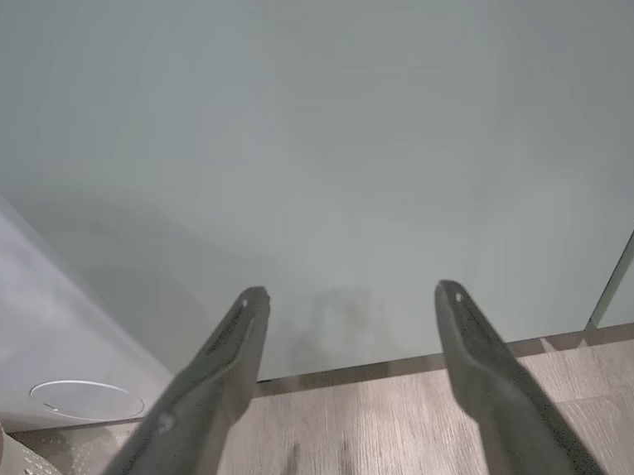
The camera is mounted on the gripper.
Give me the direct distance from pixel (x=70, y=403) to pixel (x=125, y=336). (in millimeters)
169 millimetres.

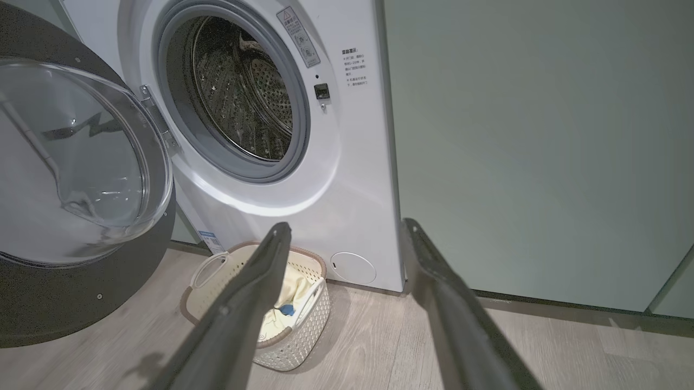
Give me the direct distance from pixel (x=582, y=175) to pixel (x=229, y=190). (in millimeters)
665 millimetres.

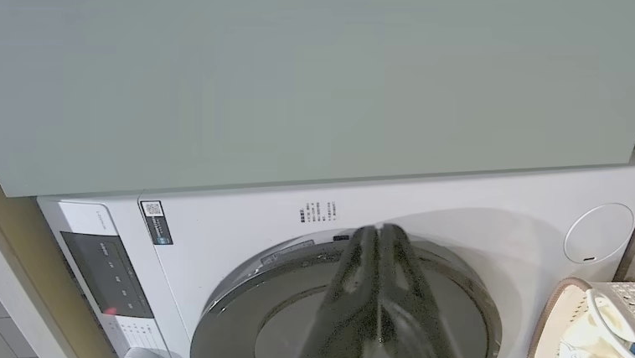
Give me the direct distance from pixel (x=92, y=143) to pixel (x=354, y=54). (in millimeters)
301 millimetres.

